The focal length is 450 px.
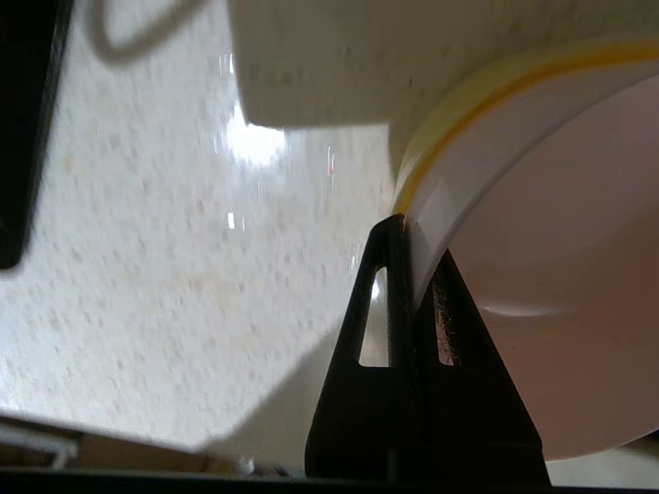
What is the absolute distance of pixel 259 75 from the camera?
154 mm

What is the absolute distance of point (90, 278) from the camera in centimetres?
19.7

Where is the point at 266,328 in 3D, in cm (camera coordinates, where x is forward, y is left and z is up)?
(21.9, 3.0, -4.0)

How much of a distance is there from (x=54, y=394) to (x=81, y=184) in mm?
129

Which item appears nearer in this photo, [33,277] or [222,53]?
[222,53]

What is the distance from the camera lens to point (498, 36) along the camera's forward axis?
151 millimetres

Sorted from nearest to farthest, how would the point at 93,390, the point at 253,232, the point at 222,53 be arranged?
the point at 222,53, the point at 253,232, the point at 93,390

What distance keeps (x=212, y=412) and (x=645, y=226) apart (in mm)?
231

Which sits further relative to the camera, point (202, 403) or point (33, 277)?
point (202, 403)

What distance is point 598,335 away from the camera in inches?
6.64

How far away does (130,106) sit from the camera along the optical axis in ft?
0.515

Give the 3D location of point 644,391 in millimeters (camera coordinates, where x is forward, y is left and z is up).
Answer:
(151, -114, -52)

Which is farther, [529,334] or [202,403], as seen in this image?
[202,403]

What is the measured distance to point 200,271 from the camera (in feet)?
0.649

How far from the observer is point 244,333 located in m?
0.221

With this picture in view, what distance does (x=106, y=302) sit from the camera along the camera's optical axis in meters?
0.205

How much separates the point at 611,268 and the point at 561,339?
0.034 metres

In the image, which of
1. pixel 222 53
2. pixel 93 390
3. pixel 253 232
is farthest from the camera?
pixel 93 390

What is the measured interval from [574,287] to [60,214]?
0.204 metres

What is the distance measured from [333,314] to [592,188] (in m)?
0.124

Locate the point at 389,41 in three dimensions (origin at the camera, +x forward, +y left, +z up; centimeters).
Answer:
(14.9, -2.0, 6.9)

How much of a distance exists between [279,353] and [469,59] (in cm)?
16.1

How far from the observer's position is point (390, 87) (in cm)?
15.8
